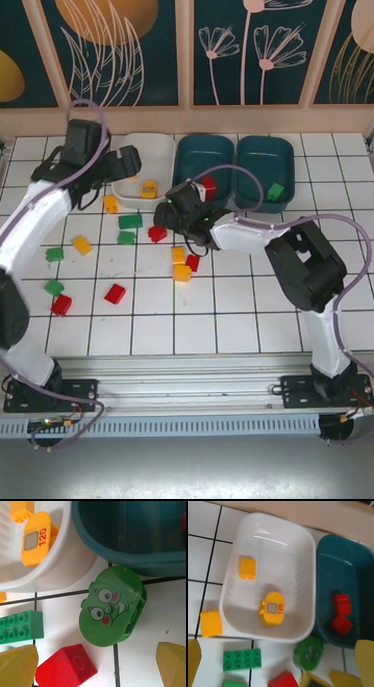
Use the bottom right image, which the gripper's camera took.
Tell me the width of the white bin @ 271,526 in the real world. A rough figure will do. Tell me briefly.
Looks like 16 centimetres.
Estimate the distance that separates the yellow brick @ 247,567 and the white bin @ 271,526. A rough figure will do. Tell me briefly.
I get 11 centimetres.
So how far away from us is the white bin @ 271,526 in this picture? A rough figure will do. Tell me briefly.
Somewhere near 36 centimetres.
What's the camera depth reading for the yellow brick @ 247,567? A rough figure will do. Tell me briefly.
34 centimetres, roughly.
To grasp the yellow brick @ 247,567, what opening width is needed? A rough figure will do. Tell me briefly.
It's about 3 centimetres across.
